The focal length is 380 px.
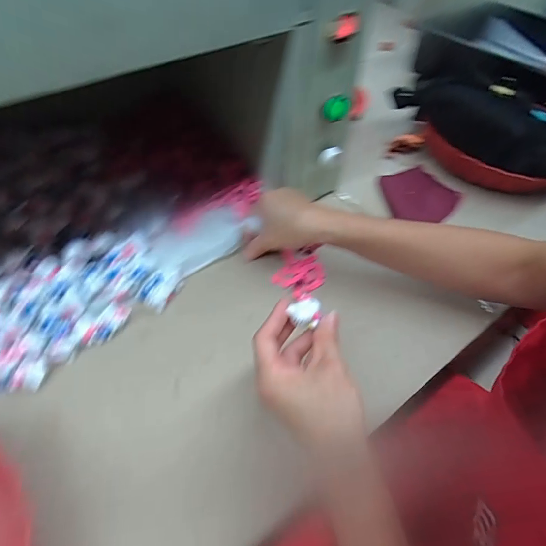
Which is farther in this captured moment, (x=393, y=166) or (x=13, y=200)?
(x=393, y=166)

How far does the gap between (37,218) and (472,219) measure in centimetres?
56.8

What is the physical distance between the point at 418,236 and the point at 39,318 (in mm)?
394

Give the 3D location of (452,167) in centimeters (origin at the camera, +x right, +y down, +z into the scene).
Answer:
(27.7, -16.3, 57.8)

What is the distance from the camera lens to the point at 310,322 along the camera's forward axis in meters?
0.31

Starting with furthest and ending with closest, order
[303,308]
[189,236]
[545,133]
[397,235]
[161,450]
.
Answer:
1. [545,133]
2. [189,236]
3. [397,235]
4. [161,450]
5. [303,308]

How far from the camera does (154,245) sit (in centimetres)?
44.6

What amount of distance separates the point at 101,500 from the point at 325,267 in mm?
316

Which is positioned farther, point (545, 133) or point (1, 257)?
point (545, 133)

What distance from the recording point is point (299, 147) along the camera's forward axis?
45.7 cm

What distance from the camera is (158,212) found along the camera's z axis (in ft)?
1.53

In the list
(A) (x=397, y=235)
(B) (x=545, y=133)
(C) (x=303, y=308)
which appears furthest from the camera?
(B) (x=545, y=133)

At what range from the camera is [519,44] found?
0.84m

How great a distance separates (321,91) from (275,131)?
0.213 ft

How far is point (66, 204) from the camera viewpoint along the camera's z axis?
1.392ft

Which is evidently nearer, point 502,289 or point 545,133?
point 502,289

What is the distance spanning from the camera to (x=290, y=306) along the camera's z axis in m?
0.32

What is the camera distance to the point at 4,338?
0.35 metres

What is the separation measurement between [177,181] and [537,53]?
821mm

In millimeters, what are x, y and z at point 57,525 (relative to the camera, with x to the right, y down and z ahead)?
(-172, 202, 300)

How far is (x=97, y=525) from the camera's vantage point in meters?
0.31

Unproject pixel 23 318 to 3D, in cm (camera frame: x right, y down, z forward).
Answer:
(-23.8, 4.3, 35.8)

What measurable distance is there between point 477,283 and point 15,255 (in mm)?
470
